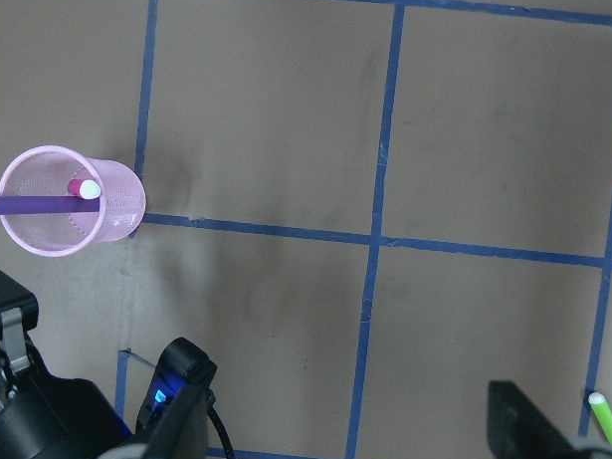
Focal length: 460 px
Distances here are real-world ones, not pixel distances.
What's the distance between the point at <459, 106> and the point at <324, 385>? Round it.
32 centimetres
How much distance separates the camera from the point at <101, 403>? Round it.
26 centimetres
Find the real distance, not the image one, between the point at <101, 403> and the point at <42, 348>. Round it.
28 centimetres
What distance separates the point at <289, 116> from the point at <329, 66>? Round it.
6 centimetres
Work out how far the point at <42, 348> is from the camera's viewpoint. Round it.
49 centimetres
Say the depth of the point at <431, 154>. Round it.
46 centimetres
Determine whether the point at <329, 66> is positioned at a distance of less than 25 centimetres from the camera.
No
